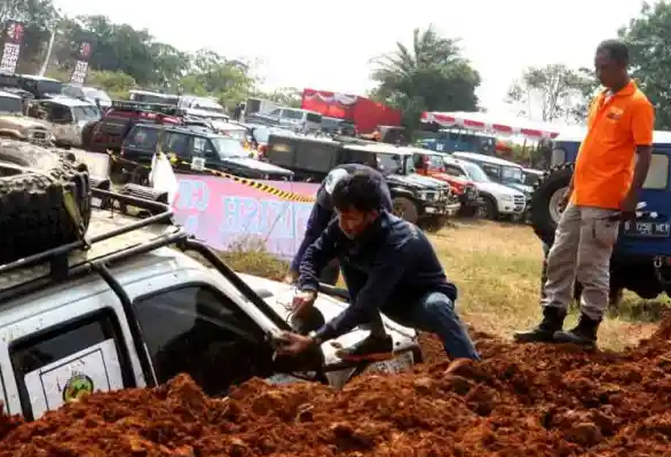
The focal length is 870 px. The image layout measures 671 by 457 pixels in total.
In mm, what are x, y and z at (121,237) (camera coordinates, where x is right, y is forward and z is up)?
(-849, 3461, -36)

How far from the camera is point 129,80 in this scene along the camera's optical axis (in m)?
57.1

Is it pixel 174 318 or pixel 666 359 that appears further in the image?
pixel 666 359

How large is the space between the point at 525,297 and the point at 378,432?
8342 millimetres

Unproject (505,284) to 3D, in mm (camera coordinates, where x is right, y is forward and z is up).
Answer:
(2275, 11680, -751)

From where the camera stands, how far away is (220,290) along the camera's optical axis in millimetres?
3361

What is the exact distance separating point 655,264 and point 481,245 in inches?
293

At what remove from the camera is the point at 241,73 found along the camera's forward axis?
71.1 meters

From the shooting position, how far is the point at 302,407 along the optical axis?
2.83 metres

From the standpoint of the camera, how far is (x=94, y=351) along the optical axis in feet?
9.17

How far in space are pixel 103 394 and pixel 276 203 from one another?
8.87 metres

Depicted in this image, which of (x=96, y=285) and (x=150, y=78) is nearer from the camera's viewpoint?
(x=96, y=285)

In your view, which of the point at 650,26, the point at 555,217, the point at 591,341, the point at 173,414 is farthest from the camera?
the point at 650,26

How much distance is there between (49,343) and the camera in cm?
265

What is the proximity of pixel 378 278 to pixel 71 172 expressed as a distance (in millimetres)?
1464

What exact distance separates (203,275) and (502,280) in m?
9.31

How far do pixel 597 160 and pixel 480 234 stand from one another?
47.1ft

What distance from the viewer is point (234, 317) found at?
135 inches

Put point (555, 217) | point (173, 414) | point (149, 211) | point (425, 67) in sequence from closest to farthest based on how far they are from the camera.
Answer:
point (173, 414)
point (149, 211)
point (555, 217)
point (425, 67)

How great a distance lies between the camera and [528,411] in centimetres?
317

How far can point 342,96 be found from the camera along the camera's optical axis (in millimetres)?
48650

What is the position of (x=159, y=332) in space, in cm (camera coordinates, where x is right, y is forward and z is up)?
(-62, 309, -37)

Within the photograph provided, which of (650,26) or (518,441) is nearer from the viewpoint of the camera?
(518,441)
